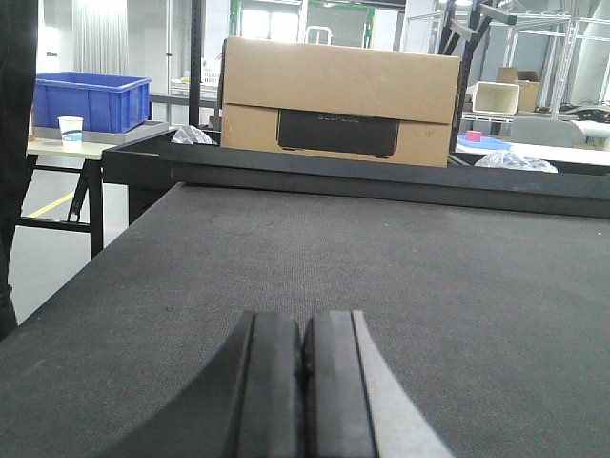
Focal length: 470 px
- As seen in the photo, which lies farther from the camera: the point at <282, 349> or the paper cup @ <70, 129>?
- The paper cup @ <70, 129>.
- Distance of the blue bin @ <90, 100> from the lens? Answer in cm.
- 139.6 centimetres.
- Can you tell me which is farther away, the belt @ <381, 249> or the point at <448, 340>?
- The belt @ <381, 249>.
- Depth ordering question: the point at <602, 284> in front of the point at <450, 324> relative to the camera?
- No.
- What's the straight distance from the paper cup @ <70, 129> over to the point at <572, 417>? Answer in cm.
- 137.2 centimetres.
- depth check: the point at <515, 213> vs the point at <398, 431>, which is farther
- The point at <515, 213>.
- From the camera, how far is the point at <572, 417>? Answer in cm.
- 35.2 centimetres.
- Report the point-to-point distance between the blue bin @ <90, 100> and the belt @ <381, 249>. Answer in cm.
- 109.3 centimetres.
